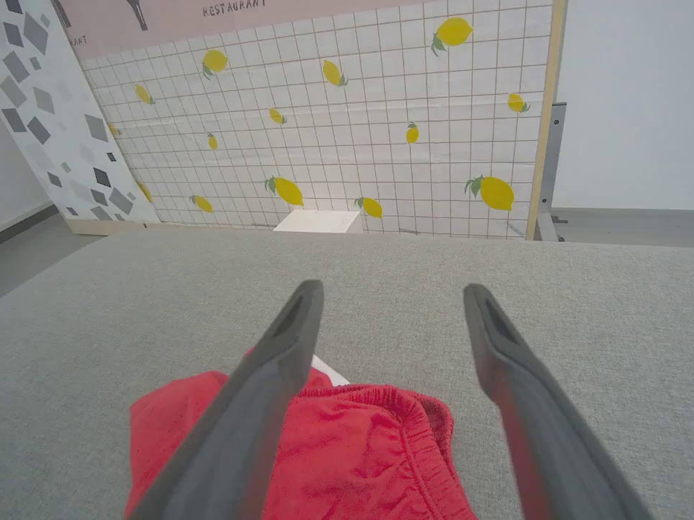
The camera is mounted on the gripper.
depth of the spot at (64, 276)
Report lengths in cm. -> Maybe 53 centimetres.
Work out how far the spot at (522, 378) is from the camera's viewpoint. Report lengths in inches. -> Depth: 3 inches.
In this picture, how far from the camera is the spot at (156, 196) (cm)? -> It's roughly 130 centimetres from the lens.
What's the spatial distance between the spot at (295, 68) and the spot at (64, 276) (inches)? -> Best guess: 25 inches.
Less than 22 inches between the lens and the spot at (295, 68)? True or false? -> False.
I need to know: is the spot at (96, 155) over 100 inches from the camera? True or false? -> False.
